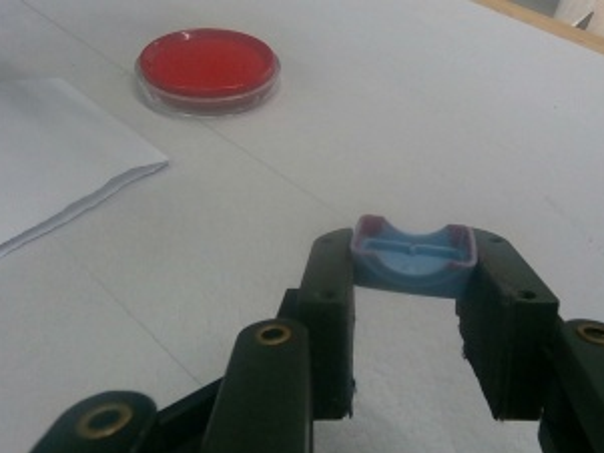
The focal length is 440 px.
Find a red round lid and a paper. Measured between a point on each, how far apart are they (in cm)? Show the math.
Red round lid: at (201, 63), depth ≈ 25.0 cm
Paper: at (43, 155), depth ≈ 19.5 cm
Gap in the image plane ≈ 8.1 cm
Depth gap = 25.0 - 19.5 = 5.5 cm
Total distance = √(gap in the image plane² + depth gap²) = √(8.1² + 5.5²) = 9.8 cm
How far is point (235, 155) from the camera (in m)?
0.22
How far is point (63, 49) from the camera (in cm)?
26.7
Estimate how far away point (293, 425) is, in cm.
4.6
